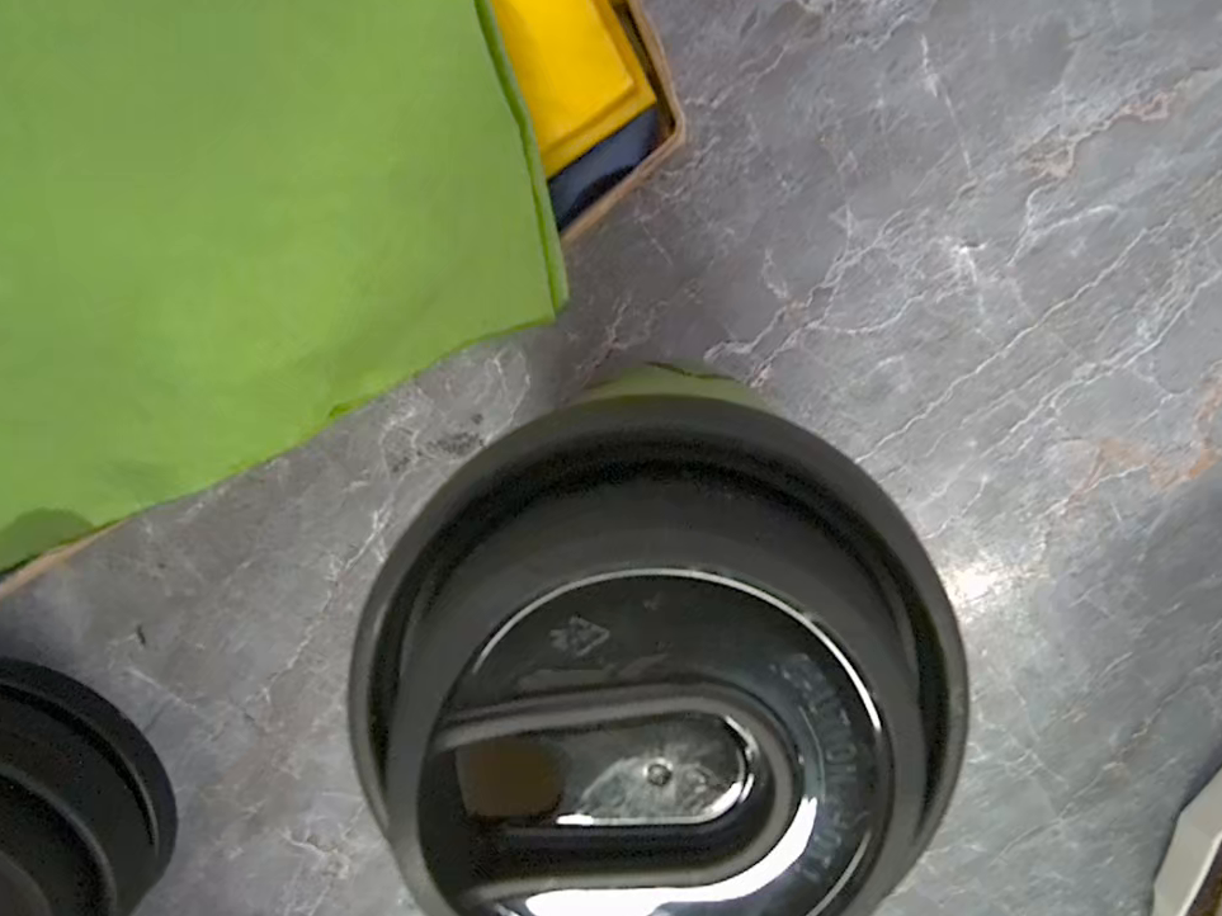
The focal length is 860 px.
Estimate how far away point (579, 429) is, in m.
0.107
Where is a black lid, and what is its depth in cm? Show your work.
Location: (657, 706)
Edges: (385, 837), (929, 565)
Apparent size = sqrt((929 - 385)^2 + (837 - 565)^2) = 608 px
Real size: about 7.5 cm
Distance from the camera = focal length * real size / apparent size = 860 * 7.5 / 608 = 10.6 cm
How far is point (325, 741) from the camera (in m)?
0.254
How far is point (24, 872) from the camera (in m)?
0.218
